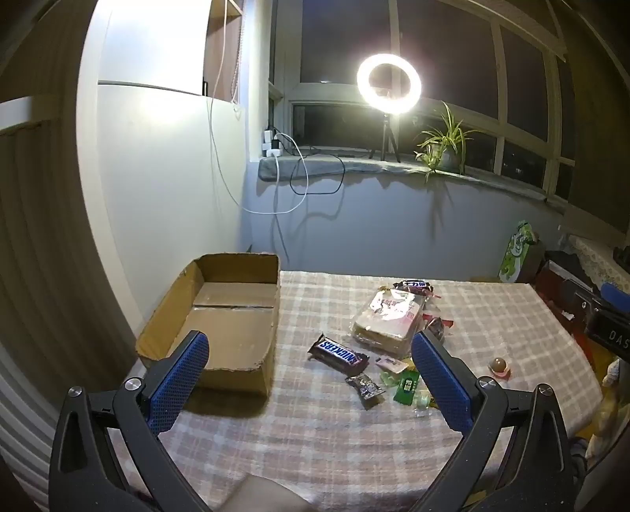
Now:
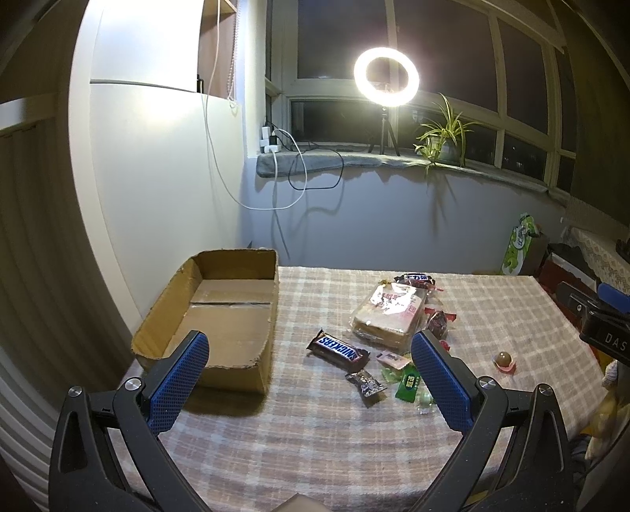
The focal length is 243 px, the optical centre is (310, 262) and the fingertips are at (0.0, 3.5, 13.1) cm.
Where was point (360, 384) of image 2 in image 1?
[359, 387]
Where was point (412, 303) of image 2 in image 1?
[410, 309]
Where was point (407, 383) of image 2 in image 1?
[405, 386]
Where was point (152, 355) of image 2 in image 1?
[155, 356]
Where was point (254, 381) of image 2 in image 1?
[256, 383]
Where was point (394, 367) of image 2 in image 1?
[392, 371]
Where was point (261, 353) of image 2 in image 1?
[265, 356]
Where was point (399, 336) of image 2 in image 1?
[398, 341]
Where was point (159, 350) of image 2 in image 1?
[161, 352]
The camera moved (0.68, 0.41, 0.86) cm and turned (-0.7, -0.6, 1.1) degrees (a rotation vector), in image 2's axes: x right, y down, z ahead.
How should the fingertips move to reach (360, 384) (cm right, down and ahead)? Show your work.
Match in image 1: (359, 387)
Lens distortion: too large to triangulate
Estimated depth ≈ 25.5 cm
Right of the camera ≈ 5.8 cm
Down from the camera ≈ 14.3 cm
Offset = (right, down, depth) − fingertips = (5.8, 14.3, 25.5) − (0.0, 3.5, 13.1) = (5.8, 10.8, 12.4) cm
Is that point where the fingertips would close? no
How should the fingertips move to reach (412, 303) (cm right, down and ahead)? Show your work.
Match in image 1: (410, 309)
Lens distortion: small
Without the rotation = (410, 309) rotated by (0.7, 0.6, -1.1) degrees = (414, 304)
Shift in x = 414 − 412 = 2 px, too small to triangulate
Estimated depth ≈ 34.5 cm
Right of the camera ≈ 15.5 cm
Down from the camera ≈ 6.3 cm
Offset = (right, down, depth) − fingertips = (15.5, 6.3, 34.5) − (0.0, 3.5, 13.1) = (15.5, 2.8, 21.4) cm
Is that point where the fingertips would close? no
